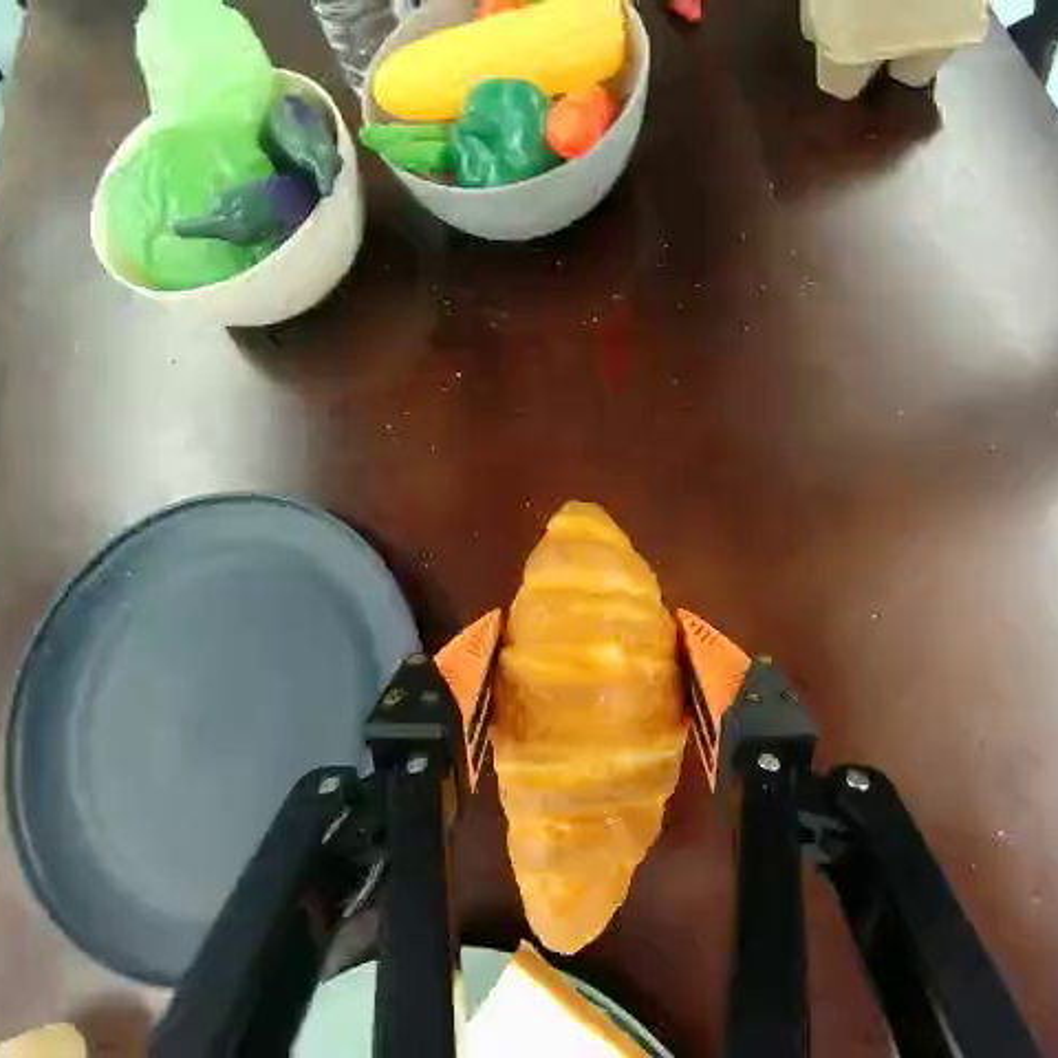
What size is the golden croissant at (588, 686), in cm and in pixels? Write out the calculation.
Actual size ≈ 14.0 cm
Endpoints: (588, 503), (588, 942)
Apparent size = 942 - 503 = 439 px
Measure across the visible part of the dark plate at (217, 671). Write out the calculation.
Actual size ≈ 25.5 cm
Endpoints: (34, 886), (343, 525)
Apparent size = sqrt((343 - 34)^2 + (886 - 525)^2) = 475 px
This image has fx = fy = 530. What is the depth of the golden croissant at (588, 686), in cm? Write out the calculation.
Distance = focal length * actual size / apparent size = 530 * 14.0 / 439 = 16.9 cm
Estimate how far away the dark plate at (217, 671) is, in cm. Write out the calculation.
Distance = focal length * actual size / apparent size = 530 * 25.5 / 475 = 28.5 cm
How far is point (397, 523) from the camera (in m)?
0.31
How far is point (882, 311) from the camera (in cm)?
29.9
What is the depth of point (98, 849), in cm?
28.2
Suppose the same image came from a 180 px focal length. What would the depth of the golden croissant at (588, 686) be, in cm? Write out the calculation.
Distance = focal length * actual size / apparent size = 180 * 14.0 / 439 = 5.7 cm
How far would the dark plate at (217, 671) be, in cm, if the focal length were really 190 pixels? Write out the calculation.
Distance = focal length * actual size / apparent size = 190 * 25.5 / 475 = 10.2 cm
